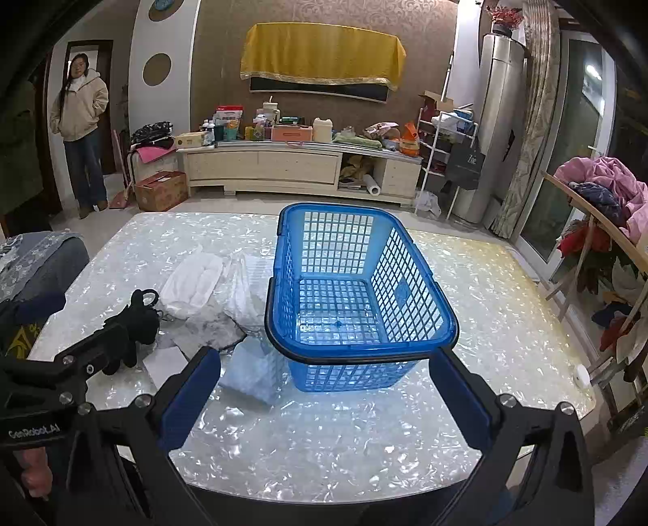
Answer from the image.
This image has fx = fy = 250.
[request] Seen from the camera, which is farther off, the spot at (x=322, y=227) or the spot at (x=268, y=329)?
[reply] the spot at (x=322, y=227)
[request] Seen from the camera, which is farther off, the blue basket @ (x=361, y=352) or the spot at (x=357, y=369)?
[reply] the spot at (x=357, y=369)
[request] Seen from the camera, which is farther off, the spot at (x=328, y=304) or the spot at (x=278, y=76)?
[reply] the spot at (x=278, y=76)
